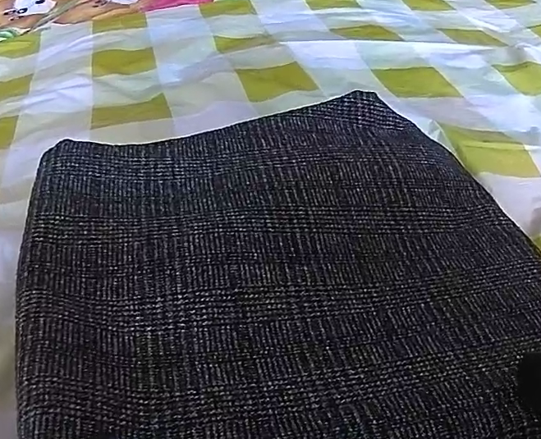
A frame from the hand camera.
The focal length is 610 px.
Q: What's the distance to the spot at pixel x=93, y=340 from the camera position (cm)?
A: Approximately 19.5cm
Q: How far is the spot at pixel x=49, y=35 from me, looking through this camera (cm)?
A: Approximately 60.5cm
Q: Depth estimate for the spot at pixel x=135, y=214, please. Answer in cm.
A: Approximately 25.3cm
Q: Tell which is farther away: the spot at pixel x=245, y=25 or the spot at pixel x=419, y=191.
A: The spot at pixel x=245, y=25
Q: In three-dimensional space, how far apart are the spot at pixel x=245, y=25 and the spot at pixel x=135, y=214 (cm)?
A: Approximately 37.4cm
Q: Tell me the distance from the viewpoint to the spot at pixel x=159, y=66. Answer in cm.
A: Approximately 49.8cm
